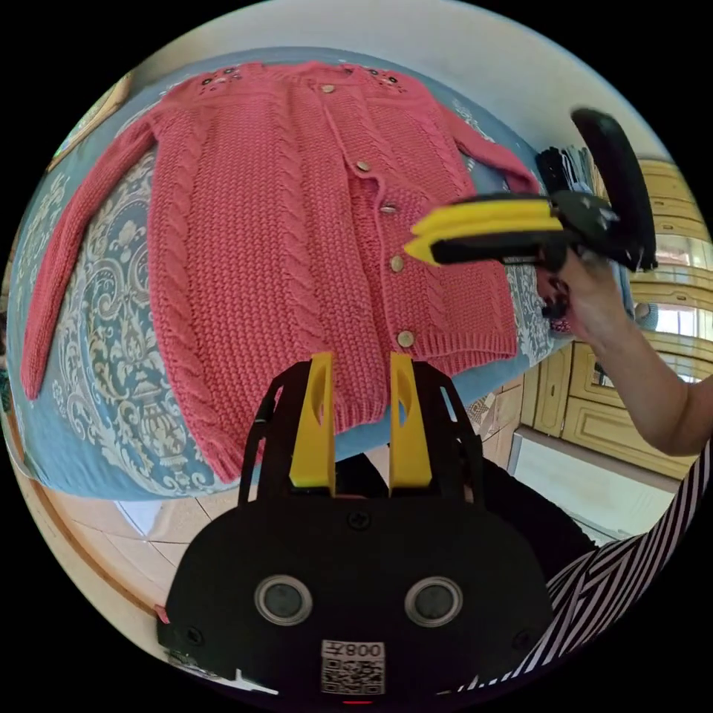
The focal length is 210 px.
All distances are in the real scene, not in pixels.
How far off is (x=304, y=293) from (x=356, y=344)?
3.19 inches

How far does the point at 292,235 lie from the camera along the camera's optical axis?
0.20 meters

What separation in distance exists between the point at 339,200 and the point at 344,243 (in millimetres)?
63

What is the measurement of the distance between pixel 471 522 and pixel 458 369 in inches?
10.86

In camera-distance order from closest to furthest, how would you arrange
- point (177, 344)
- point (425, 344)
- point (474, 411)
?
point (177, 344), point (425, 344), point (474, 411)

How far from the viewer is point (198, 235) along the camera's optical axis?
16.0cm

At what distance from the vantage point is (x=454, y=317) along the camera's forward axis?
0.922 feet

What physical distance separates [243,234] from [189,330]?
0.12m

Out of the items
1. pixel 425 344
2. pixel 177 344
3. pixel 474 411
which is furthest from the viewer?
pixel 474 411

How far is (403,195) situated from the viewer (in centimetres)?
22.4

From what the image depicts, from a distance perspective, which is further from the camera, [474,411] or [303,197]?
[474,411]

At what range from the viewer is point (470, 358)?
0.985 ft

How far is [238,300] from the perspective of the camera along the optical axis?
7.40 inches

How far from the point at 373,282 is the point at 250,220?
163mm

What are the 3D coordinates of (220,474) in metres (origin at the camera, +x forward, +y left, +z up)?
(0.185, 0.160, -0.127)

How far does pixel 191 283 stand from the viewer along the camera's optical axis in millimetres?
163

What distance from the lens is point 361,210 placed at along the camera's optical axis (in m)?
0.22

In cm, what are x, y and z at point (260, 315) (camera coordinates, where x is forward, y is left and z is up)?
(19.8, 10.4, 5.0)

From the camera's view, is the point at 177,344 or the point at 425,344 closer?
the point at 177,344

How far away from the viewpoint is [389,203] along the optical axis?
0.22 meters

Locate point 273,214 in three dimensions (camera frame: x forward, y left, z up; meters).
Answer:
(0.189, 0.099, 0.169)

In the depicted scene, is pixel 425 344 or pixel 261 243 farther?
pixel 425 344

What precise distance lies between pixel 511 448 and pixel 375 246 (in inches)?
88.83
